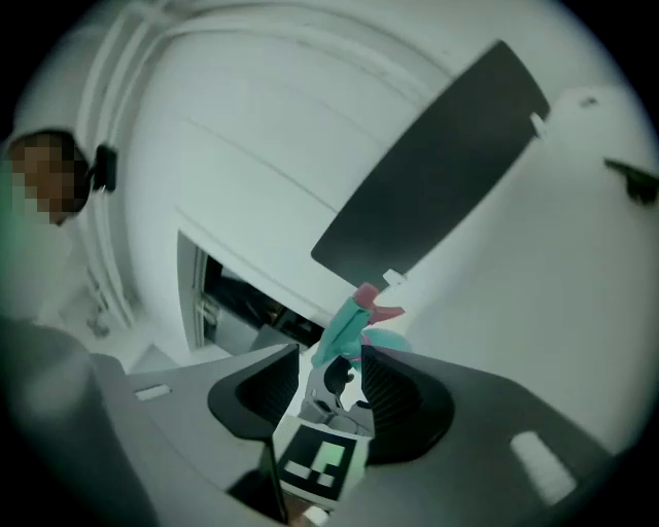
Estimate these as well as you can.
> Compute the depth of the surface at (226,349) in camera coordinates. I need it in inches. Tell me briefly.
Depth: 75.3 inches.
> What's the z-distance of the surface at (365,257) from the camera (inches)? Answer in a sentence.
The camera is 15.2 inches from the surface at (365,257).
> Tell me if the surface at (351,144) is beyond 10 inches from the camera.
yep
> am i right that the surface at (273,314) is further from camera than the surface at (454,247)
yep
